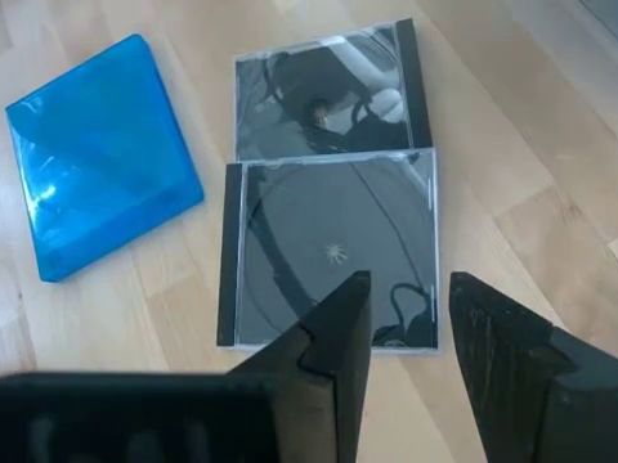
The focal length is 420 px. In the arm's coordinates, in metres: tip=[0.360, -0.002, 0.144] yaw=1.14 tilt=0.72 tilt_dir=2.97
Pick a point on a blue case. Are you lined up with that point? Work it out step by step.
Blue case: at (106, 166)
Spot straight below the gripper: (437, 343)
Error right in the picture ≈ -0.247 m
Error up in the picture ≈ 0.133 m
Picture right, in the arm's axes = (cos(yaw), sin(yaw)) = (cos(1.14), sin(1.14)) = (0.418, 0.909)
Picture up, in the arm's axes = (-sin(yaw), cos(yaw)) = (-0.909, 0.418)
Move = error right × picture right + error up × picture up = -0.247 × (0.418, 0.909) + 0.133 × (-0.909, 0.418) = (-0.224, -0.169) m
Target = tip + move = (0.360, -0.002) + (-0.224, -0.169) = (0.136, -0.171) m
Distance to move = √((-0.224)² + (-0.169)²) = 0.281 m
Lined up (within 0.02 m)? 0.281 ≥ 0.02, so no
